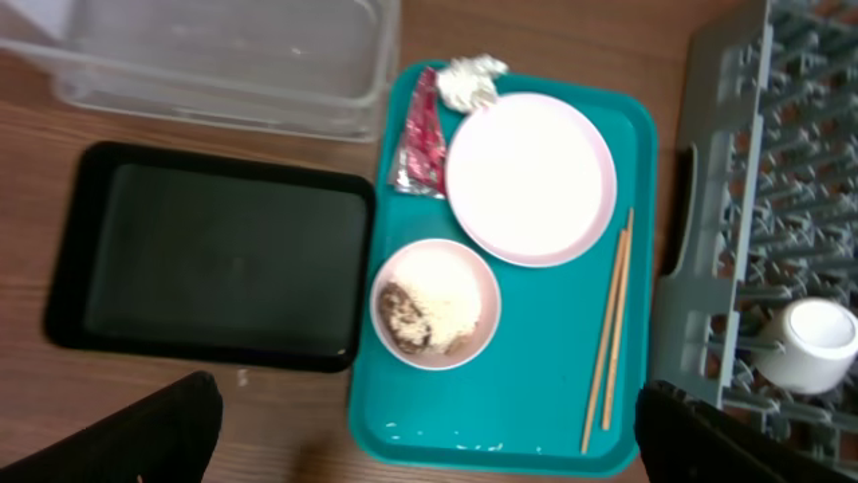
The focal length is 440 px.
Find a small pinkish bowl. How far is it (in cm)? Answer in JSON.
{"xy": [424, 361], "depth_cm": 40.4}
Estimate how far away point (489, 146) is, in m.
0.467
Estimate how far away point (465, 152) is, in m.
0.455
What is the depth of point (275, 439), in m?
0.416
